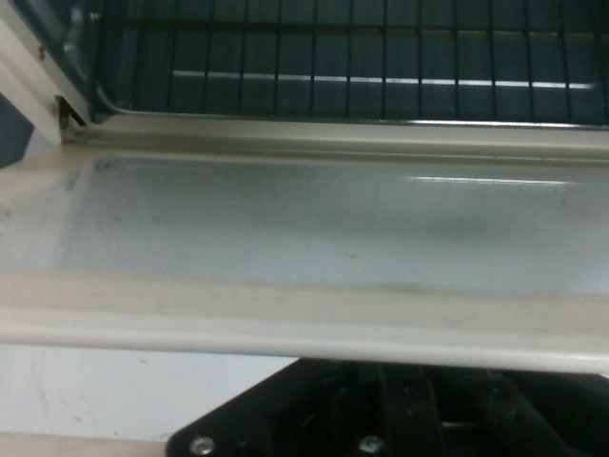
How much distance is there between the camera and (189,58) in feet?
1.317

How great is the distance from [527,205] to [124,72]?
0.282 meters

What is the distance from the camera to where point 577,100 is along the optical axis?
0.388 metres

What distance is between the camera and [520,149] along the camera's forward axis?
0.375 meters

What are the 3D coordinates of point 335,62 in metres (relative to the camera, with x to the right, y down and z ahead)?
(0.021, -0.116, 0.403)

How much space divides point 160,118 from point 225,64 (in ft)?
0.208

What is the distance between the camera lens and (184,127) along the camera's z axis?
373 mm

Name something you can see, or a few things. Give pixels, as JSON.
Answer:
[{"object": "wire rack", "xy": [362, 57]}, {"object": "handle bar", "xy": [304, 333]}]

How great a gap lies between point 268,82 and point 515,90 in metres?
0.168

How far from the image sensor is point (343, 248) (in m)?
0.384

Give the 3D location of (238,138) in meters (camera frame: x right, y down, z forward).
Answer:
(-0.044, -0.058, 0.375)

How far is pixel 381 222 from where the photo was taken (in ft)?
1.270

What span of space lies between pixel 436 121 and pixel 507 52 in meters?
0.072

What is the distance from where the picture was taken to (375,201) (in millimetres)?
391

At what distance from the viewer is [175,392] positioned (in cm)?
36.4
